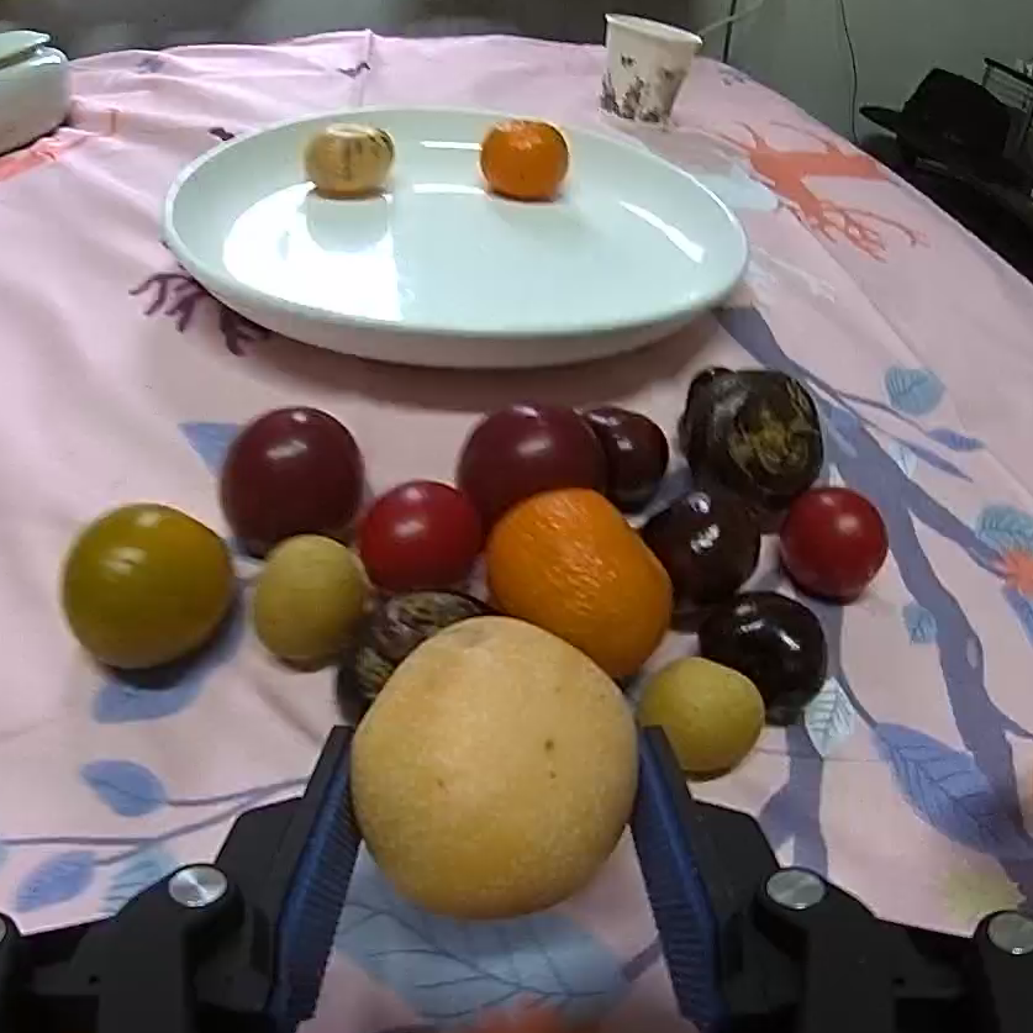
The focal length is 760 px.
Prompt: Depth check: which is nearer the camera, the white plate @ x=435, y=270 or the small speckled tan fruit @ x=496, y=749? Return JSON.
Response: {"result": "small speckled tan fruit"}

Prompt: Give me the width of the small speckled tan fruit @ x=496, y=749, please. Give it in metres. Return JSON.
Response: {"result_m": 0.039}

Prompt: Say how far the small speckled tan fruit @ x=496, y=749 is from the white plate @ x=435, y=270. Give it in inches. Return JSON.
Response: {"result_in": 10.0}

